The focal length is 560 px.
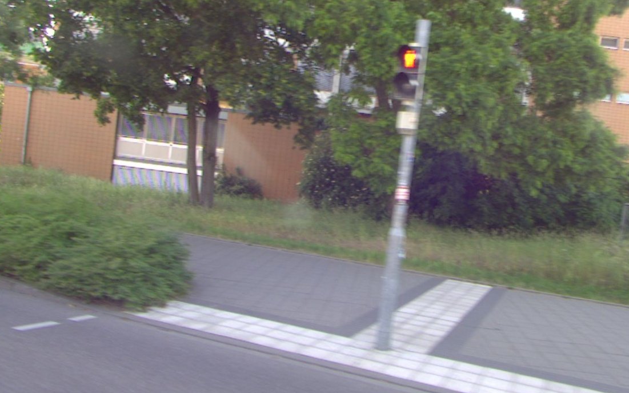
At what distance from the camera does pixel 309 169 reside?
85.1 feet

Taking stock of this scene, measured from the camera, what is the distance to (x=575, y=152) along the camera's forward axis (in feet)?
46.6

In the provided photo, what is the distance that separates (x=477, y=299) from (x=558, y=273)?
3.30 m

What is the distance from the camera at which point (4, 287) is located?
24.2 ft

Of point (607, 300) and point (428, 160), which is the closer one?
point (607, 300)

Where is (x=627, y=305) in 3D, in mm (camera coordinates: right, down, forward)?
(5956, 1988, 10168)

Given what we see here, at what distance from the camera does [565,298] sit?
33.7ft

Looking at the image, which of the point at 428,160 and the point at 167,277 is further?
the point at 428,160

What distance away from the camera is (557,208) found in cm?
1949

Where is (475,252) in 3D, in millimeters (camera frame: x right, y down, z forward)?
(3702, 1232, 12671)

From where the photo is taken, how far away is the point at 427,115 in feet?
40.2

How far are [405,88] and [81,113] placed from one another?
2805 centimetres

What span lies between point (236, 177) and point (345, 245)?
1538cm

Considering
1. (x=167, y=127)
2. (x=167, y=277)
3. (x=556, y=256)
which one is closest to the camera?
(x=167, y=277)

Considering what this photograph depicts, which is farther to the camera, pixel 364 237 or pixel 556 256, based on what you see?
pixel 364 237

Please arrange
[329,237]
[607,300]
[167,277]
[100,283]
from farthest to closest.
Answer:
[329,237]
[607,300]
[167,277]
[100,283]

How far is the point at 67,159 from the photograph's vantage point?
30.6 m

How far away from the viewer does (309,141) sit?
15022 millimetres

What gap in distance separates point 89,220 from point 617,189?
2101cm

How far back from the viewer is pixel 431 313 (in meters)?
8.13

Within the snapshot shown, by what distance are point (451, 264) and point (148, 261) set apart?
709 cm

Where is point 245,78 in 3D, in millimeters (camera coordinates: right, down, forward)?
(-1492, -2486, 12704)

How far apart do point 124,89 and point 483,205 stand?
41.1ft
